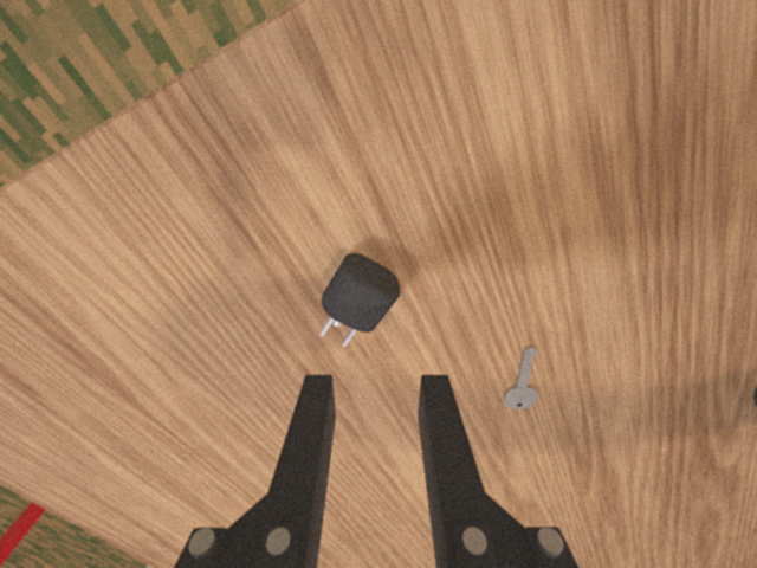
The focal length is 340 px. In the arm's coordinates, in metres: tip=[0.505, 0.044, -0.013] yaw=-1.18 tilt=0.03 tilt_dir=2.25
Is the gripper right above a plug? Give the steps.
Plug: at (358, 295)
Where the gripper would land: (380, 312)
Gap right in the picture ≈ -0.010 m
Gap up in the picture ≈ 0.010 m
Picture right, in the arm's axes = (cos(yaw), sin(yaw)) = (cos(-1.18), sin(-1.18)) = (0.381, -0.925)
Picture up, in the arm's axes = (-sin(yaw), cos(yaw)) = (0.925, 0.381)
Move = gap right * picture right + gap up * picture up = -0.010 * (0.381, -0.925) + 0.010 * (0.925, 0.381) = (0.005, 0.013) m
Goal = tip + move = (0.505, 0.044) + (0.005, 0.013) = (0.510, 0.057) m
Length of the move = sqrt(0.005^2 + 0.013^2) = 0.014 m
Lined up (within 0.02 m)? 0.014 < 0.02, so yes
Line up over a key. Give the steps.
Key: at (522, 391)
Where the gripper would land: (380, 312)
Gap right in the picture ≈ 0.089 m
Gap up in the picture ≈ -0.075 m
Picture right, in the arm's axes = (cos(yaw), sin(yaw)) = (cos(-1.18), sin(-1.18)) = (0.381, -0.925)
Picture up, in the arm's axes = (-sin(yaw), cos(yaw)) = (0.925, 0.381)
Move = gap right * picture right + gap up * picture up = 0.089 * (0.381, -0.925) + (-0.075) * (0.925, 0.381) = (-0.035, -0.111) m
Goal = tip + move = (0.505, 0.044) + (-0.035, -0.111) = (0.470, -0.067) m
Length of the move = sqrt((-0.035)^2 + (-0.111)^2) = 0.116 m
Lined up to begin with (within 0.02 m)? 0.116 >= 0.02, so no
